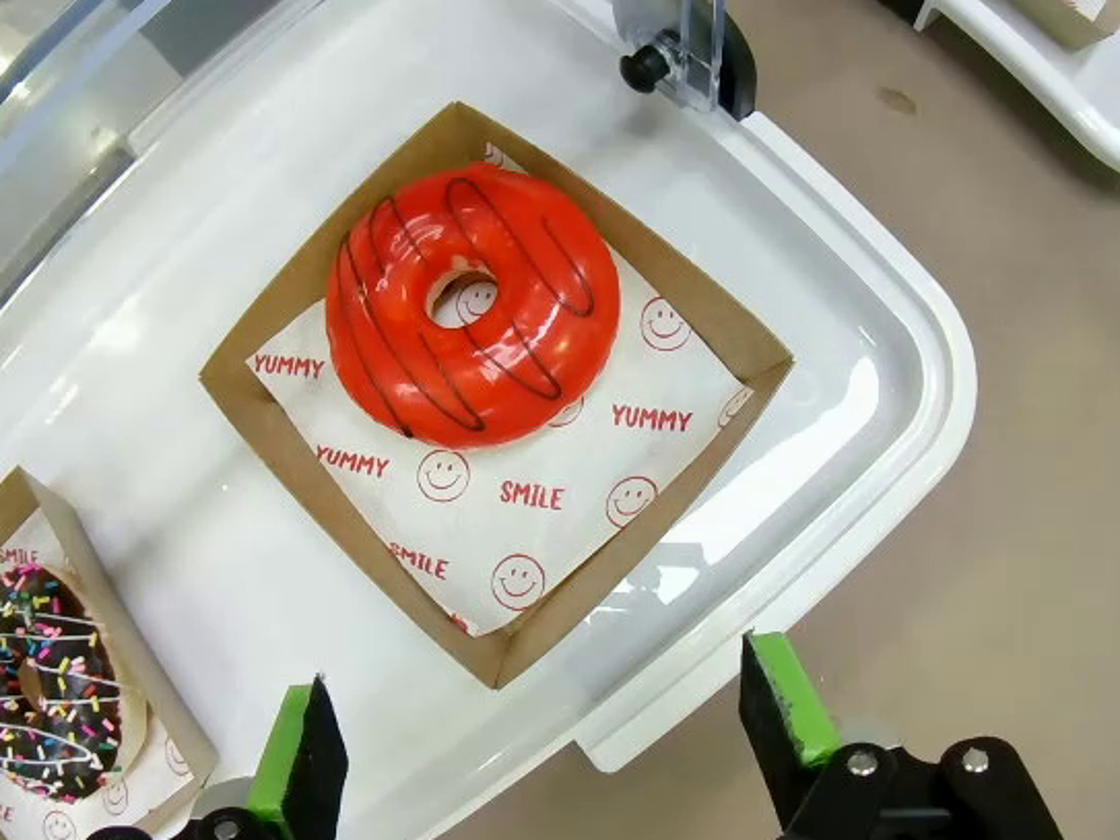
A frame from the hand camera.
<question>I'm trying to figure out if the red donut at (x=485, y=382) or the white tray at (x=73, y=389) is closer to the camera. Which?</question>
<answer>the red donut</answer>
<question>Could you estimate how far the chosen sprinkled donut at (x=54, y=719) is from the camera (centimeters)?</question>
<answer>23.3 centimeters</answer>
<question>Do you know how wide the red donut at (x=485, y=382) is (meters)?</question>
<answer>0.089 meters</answer>
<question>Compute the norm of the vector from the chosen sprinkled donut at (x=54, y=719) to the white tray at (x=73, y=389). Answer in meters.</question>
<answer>0.133 meters</answer>
